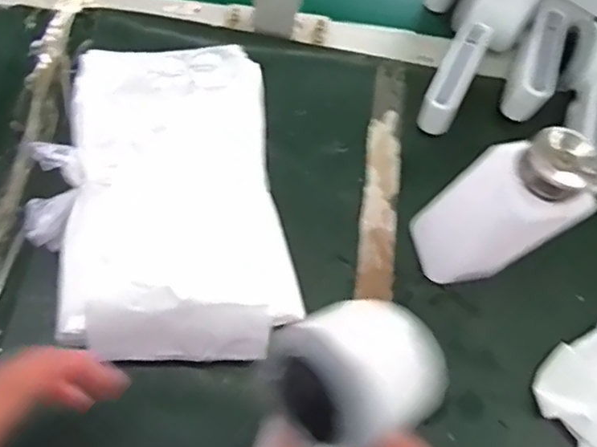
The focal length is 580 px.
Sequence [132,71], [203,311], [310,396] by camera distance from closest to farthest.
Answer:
[310,396], [203,311], [132,71]

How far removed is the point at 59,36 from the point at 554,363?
0.510 meters

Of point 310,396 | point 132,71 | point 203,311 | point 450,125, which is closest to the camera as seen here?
point 310,396

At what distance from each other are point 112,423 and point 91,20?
0.371 meters

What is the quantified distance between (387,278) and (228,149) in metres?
0.168

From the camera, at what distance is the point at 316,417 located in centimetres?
25.0

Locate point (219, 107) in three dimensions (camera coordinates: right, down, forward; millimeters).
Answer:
(-67, -96, 474)

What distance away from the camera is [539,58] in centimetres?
54.4

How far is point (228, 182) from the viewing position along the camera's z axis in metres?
0.459

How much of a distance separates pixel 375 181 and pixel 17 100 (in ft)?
1.088

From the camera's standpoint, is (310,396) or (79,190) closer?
(310,396)

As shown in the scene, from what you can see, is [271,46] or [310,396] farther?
[271,46]

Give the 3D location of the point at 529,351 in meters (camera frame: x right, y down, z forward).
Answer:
(0.173, 0.099, 0.489)

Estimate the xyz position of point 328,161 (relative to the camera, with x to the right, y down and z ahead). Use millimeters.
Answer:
(23, -55, 529)

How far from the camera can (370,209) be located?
0.517m

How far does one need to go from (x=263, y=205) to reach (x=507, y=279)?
0.207m

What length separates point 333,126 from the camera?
1.771ft

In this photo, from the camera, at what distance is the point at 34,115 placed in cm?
50.0

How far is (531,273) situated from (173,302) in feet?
0.961

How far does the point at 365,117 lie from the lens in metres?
0.554

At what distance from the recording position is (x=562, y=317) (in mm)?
501

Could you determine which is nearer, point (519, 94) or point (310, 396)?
point (310, 396)

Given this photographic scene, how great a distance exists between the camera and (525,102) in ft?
1.757
